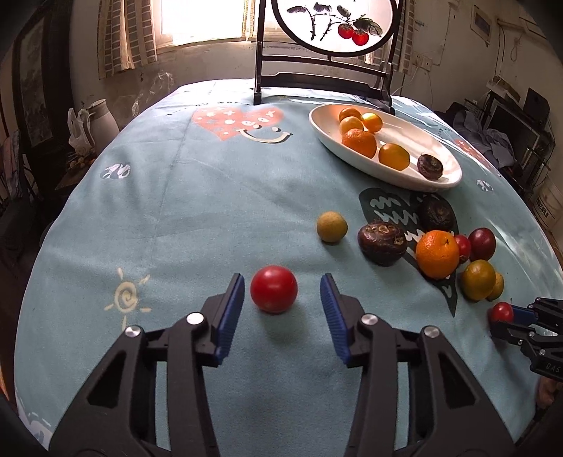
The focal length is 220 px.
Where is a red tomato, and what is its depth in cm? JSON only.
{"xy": [273, 294], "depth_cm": 12.3}
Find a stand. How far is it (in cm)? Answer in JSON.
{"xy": [261, 81], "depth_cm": 43.2}
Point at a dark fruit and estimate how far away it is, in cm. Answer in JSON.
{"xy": [382, 242], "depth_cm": 15.6}
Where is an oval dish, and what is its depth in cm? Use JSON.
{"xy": [447, 165], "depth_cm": 27.2}
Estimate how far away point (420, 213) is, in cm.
20.6
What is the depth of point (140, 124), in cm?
29.7
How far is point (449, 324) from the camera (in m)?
0.126
